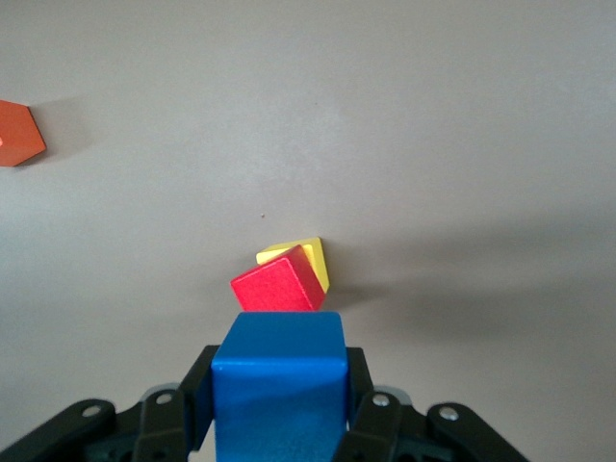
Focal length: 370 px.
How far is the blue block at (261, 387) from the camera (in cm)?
13.0
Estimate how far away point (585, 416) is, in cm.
33.2
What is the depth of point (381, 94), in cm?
32.8
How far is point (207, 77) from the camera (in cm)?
35.1
